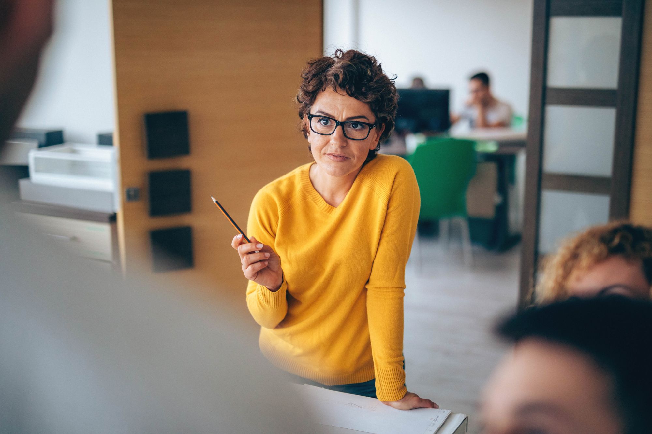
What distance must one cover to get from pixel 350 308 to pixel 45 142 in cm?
259

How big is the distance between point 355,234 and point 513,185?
4778 mm

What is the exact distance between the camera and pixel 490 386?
32 centimetres

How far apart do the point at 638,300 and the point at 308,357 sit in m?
1.18

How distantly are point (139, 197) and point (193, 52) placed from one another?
68 cm

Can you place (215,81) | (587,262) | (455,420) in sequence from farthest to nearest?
1. (215,81)
2. (587,262)
3. (455,420)

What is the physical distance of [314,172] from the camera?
1.44 metres

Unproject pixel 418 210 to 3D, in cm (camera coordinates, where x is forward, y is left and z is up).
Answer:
(144, -22, 2)

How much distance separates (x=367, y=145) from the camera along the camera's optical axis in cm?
137

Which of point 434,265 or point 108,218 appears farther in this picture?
point 434,265

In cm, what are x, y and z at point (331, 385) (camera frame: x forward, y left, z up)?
(143, -1, -40)

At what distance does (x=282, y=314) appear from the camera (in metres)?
1.38

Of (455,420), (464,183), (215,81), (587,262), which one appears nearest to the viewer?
(455,420)

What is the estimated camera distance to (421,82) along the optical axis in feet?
19.5

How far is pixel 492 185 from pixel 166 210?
3.28m

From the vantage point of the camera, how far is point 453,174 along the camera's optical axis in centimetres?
470

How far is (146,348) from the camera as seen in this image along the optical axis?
42 cm

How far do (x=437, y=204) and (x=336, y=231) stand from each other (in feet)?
11.4

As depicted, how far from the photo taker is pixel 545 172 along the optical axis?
318 centimetres

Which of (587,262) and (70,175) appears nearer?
(587,262)

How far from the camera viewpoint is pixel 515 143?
5.45 m

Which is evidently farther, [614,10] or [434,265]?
[434,265]

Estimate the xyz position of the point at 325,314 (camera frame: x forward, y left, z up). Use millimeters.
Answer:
(1389, 2, -222)
